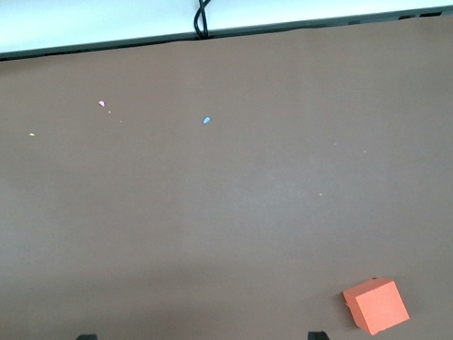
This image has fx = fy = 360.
The separation between the fingertips and the orange block at (374, 300) measures 16.4 inches.
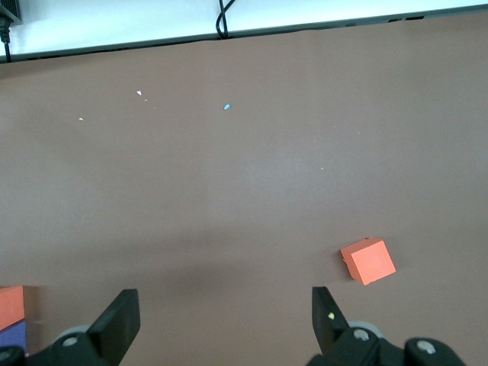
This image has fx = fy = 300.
The separation between the fingertips and the orange block at (367, 257) measures 16.3 inches.
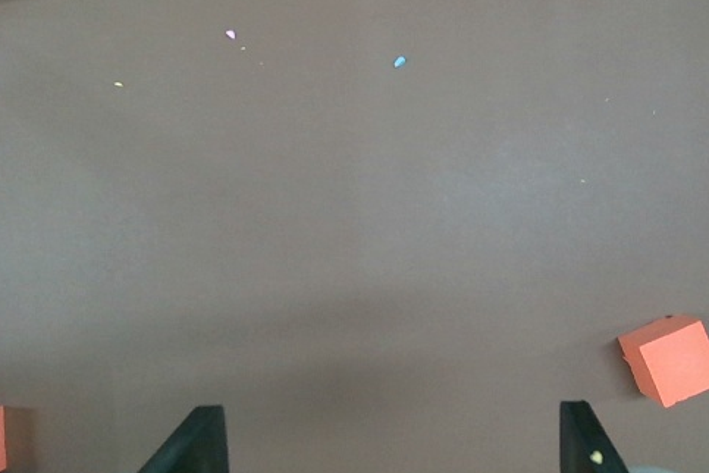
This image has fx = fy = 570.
The separation between the fingertips and the orange block at (671, 359) measures 16.3 inches.
